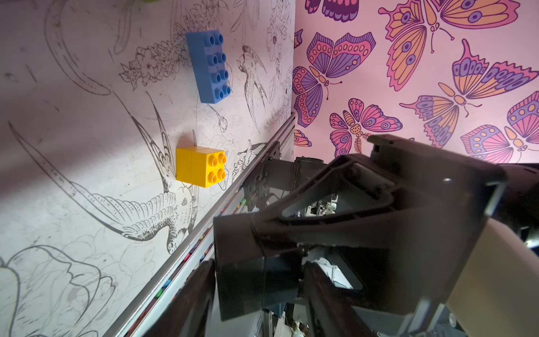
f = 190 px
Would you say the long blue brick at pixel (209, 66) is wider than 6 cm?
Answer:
no
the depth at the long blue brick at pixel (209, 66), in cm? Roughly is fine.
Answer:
approximately 19 cm
